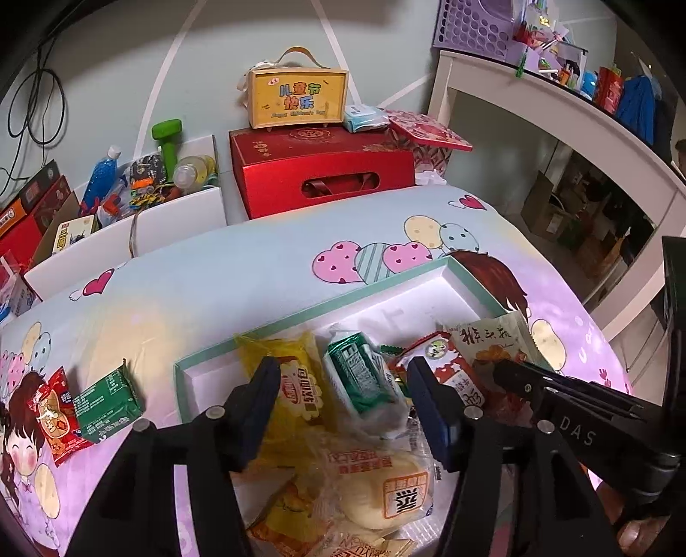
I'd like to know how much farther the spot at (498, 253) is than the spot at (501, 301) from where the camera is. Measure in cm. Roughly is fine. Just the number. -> 5
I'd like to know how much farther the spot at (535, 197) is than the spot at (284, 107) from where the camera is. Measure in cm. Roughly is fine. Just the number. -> 75
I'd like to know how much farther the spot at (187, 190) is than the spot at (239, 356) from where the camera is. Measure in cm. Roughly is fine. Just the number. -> 15
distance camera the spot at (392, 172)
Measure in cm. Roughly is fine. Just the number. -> 46
